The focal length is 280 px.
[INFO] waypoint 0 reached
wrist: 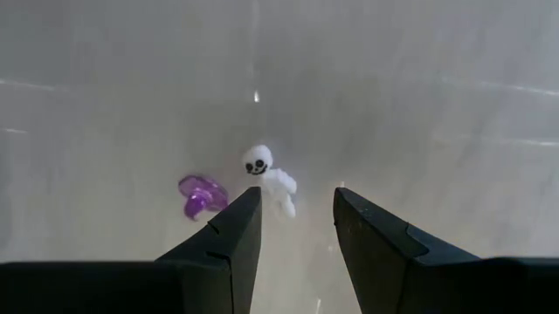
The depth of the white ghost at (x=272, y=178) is 0.13 m.
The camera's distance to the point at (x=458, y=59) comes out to 0.11 m.
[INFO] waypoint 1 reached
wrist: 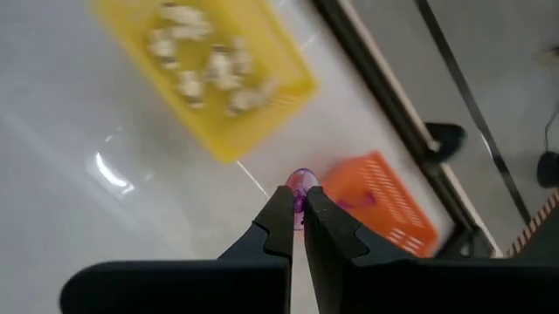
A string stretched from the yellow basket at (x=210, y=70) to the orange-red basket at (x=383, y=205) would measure 0.27 m.
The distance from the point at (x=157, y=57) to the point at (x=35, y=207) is 0.16 m.
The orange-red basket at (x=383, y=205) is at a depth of 0.37 m.
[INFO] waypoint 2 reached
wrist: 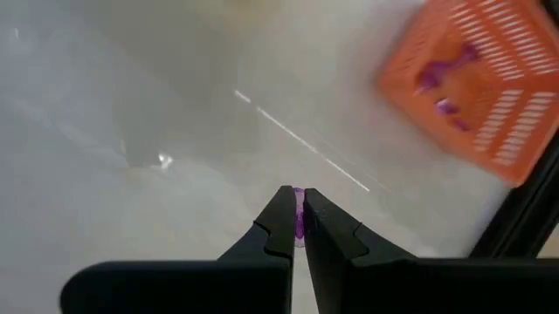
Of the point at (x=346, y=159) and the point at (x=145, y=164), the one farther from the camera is the point at (x=346, y=159).
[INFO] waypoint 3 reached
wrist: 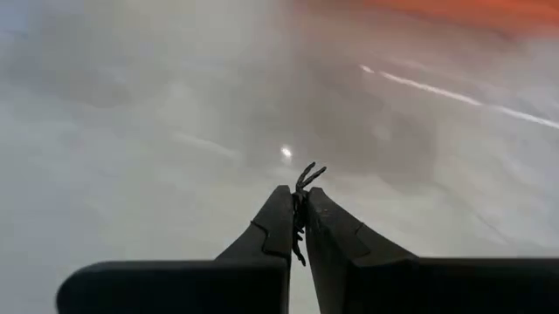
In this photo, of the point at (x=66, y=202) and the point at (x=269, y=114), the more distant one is the point at (x=66, y=202).
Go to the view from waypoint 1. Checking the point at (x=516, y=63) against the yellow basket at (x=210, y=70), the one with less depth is the yellow basket at (x=210, y=70).
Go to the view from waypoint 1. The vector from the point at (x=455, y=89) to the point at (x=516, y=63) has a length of 0.55 m.
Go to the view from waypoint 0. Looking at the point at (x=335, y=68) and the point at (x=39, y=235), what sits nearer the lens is the point at (x=335, y=68).
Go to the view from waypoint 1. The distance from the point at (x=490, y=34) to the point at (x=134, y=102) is 1.93 m.
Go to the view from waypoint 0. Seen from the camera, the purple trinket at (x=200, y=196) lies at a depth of 0.13 m.
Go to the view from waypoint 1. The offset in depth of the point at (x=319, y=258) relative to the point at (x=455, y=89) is -1.38 m.
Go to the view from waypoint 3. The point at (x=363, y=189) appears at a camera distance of 0.16 m.
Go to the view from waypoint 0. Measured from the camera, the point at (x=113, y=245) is 0.15 m away.
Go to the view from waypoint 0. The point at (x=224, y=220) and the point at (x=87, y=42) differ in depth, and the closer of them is the point at (x=224, y=220).
